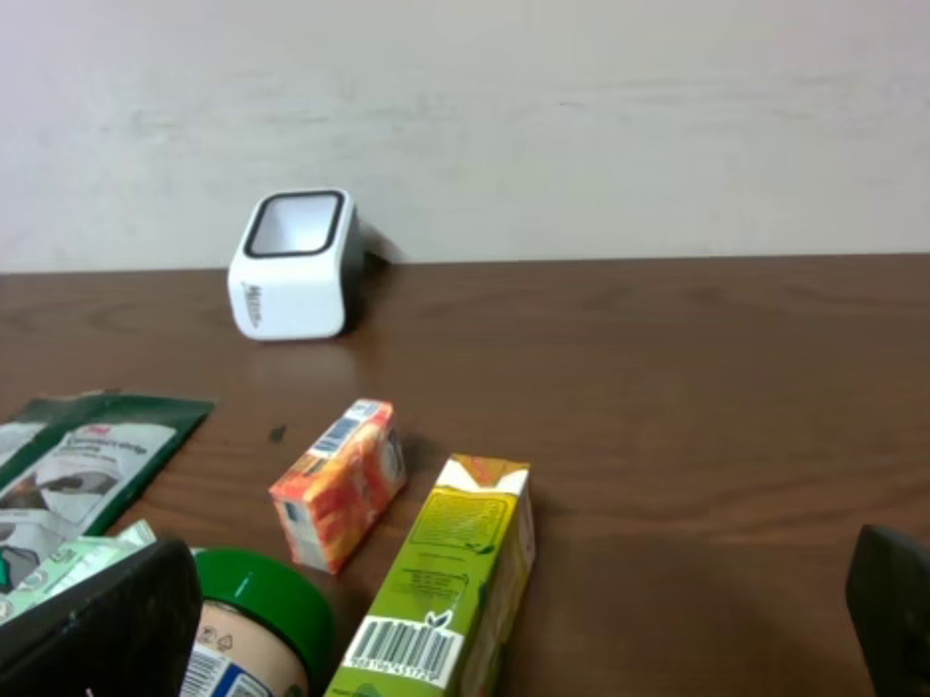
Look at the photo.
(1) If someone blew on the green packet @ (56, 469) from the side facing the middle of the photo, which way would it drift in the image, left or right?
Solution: left
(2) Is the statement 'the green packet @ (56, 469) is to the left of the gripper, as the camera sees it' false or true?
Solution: true
